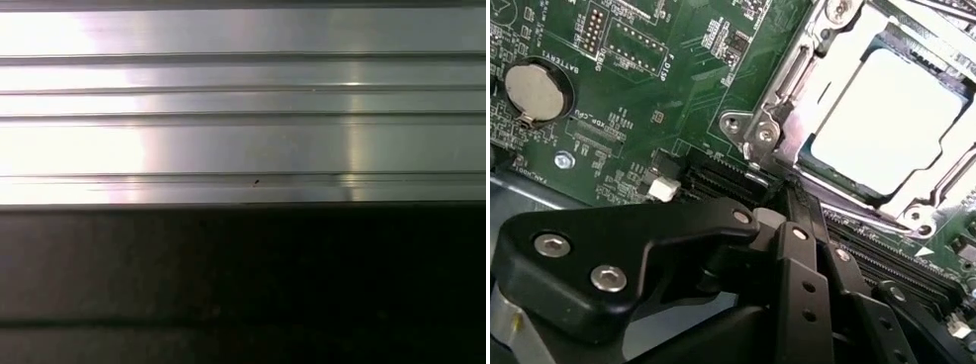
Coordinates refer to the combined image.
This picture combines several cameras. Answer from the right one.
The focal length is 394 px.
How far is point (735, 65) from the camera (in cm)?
13.7
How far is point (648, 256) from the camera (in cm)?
8.7
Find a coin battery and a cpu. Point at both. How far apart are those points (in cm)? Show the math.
Coin battery: at (537, 88), depth ~ 13.8 cm
Cpu: at (887, 116), depth ~ 13.8 cm
Offset across the image ~ 12.4 cm
Depth offset = 13.8 - 13.8 = 0.0 cm
Distance = sqrt(offset across the image**2 + depth offset**2) = sqrt(12.4**2 + 0.0**2) = 12.4 cm
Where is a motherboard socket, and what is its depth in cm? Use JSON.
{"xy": [778, 93], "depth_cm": 13.7}
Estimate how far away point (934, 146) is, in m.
0.145
